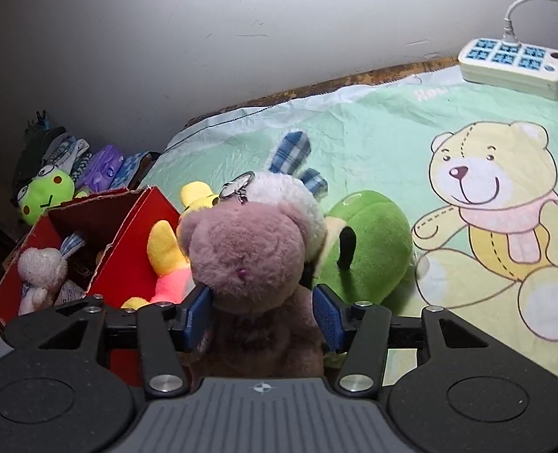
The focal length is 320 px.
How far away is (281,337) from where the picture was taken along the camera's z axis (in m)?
0.175

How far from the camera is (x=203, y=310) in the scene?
11.5 centimetres

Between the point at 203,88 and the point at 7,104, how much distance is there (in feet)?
3.150

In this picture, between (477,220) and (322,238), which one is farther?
(477,220)

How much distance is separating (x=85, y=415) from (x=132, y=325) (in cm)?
4.3

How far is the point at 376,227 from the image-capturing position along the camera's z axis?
21.3 centimetres

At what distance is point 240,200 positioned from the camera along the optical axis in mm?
194

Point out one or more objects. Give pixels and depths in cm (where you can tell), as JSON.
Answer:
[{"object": "red cardboard box", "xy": [107, 240]}, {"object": "mauve teddy bear", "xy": [247, 253], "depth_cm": 15.1}, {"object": "bear-print sheet", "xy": [482, 135], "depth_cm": 30.2}, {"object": "yellow tiger plush", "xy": [166, 257], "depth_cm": 25.8}, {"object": "green frog plush", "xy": [46, 192], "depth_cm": 53.7}, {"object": "small white plush rabbit", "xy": [40, 270], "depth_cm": 33.7}]

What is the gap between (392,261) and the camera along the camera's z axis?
8.48 inches

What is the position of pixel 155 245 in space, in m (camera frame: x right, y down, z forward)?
(-0.103, 0.017, 0.258)

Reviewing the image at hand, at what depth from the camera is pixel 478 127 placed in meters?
0.310

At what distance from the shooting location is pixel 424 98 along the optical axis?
369 millimetres

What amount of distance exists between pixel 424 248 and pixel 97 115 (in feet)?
3.037

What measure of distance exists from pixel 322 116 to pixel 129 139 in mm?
654

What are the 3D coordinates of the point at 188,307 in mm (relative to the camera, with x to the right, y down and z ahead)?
(-30, 27, 102)

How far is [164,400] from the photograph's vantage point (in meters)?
0.053

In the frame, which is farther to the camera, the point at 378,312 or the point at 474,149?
the point at 474,149
